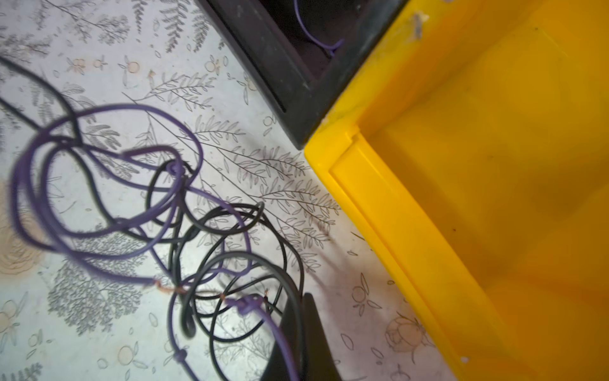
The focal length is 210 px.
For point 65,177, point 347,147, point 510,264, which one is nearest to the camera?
point 347,147

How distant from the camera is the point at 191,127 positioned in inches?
5.55

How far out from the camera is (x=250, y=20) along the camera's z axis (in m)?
0.10

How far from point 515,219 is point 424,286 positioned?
81mm

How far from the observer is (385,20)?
61mm

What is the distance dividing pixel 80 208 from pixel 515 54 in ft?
0.95

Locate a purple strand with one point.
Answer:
[132, 106]

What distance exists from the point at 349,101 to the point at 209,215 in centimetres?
9.4

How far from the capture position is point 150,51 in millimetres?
152

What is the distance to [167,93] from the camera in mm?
146

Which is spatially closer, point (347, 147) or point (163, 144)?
point (347, 147)

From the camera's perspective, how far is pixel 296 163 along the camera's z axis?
13.3cm

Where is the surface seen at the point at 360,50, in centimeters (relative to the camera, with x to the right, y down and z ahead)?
(1.9, -4.1, 6.8)

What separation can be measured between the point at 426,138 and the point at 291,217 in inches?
3.60

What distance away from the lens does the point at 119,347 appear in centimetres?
12.1

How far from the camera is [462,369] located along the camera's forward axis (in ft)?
0.27

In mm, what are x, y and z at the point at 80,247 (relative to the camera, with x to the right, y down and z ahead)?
(-137, 35, 132)

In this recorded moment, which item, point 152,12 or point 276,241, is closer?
point 276,241
